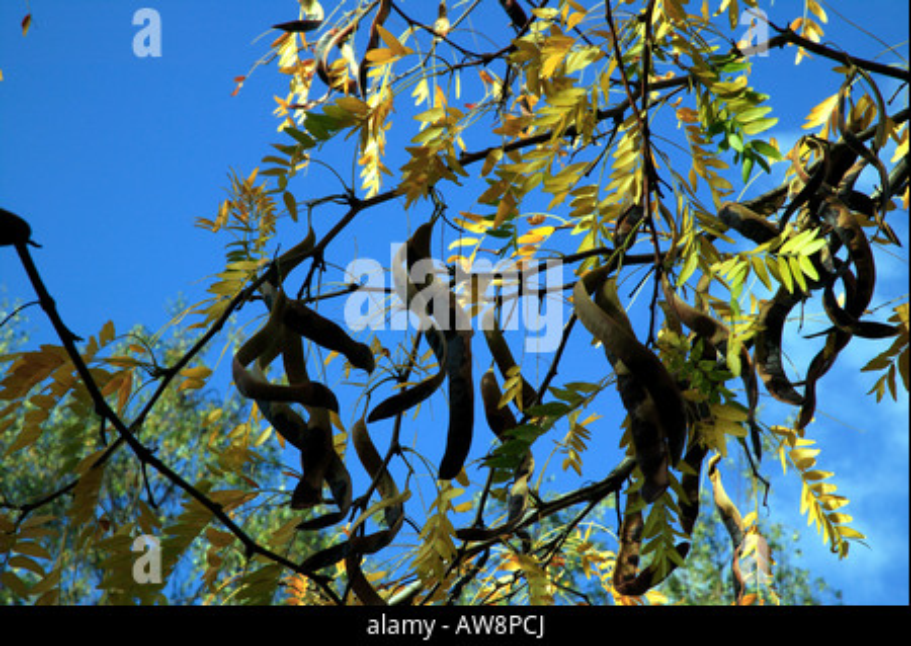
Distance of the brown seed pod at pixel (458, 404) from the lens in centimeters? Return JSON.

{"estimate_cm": 131}

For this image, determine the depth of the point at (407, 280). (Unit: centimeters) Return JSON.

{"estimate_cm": 139}

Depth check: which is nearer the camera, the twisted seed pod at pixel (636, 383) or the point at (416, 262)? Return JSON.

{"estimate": "twisted seed pod at pixel (636, 383)"}

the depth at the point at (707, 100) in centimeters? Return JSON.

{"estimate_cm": 141}

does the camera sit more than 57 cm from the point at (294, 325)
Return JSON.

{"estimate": true}

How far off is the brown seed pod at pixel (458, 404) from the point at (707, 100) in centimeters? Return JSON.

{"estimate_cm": 38}

